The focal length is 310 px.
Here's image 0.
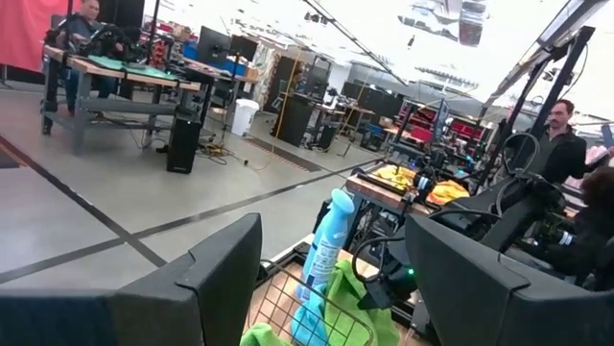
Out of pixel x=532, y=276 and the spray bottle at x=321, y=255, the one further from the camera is the spray bottle at x=321, y=255.
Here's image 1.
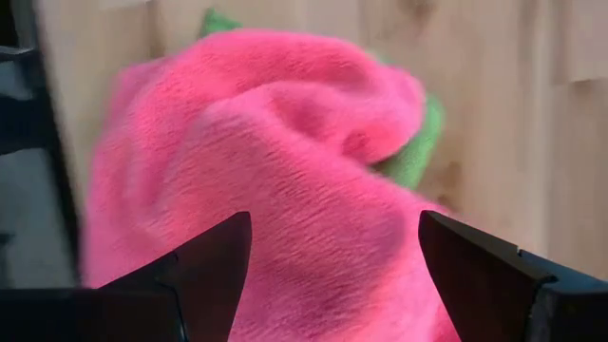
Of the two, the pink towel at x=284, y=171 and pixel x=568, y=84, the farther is pixel x=568, y=84.
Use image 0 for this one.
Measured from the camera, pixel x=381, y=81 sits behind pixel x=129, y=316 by 536 cm.
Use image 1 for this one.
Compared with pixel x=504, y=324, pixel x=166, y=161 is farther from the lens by 8 cm.
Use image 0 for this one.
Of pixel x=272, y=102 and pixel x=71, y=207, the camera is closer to pixel x=71, y=207.
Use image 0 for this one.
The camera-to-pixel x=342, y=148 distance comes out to 619 cm.
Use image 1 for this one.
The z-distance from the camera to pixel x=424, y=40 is 17 cm.
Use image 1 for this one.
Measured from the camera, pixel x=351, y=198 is 12 cm away.
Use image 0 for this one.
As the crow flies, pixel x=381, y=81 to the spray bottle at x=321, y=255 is 525 cm.
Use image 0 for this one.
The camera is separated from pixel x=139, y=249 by 200 cm.
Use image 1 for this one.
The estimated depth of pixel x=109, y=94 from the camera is 21 cm.
